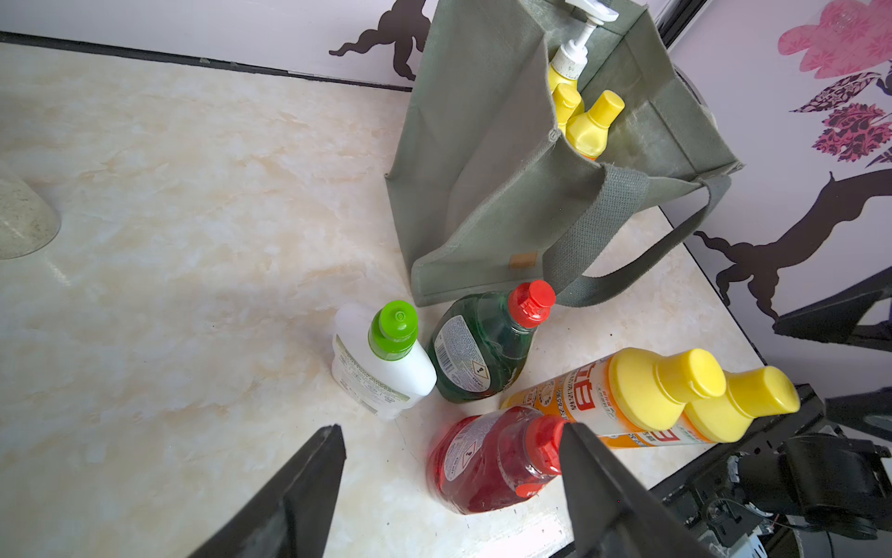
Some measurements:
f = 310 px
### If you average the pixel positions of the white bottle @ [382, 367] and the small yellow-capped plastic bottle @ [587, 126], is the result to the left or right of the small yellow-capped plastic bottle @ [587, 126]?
Left

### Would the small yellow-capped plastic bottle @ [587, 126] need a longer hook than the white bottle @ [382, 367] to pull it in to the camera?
Yes

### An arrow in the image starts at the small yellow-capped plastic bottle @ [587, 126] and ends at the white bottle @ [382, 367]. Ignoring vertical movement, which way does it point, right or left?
Left

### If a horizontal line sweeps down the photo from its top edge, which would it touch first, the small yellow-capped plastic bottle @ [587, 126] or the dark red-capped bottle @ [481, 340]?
The small yellow-capped plastic bottle

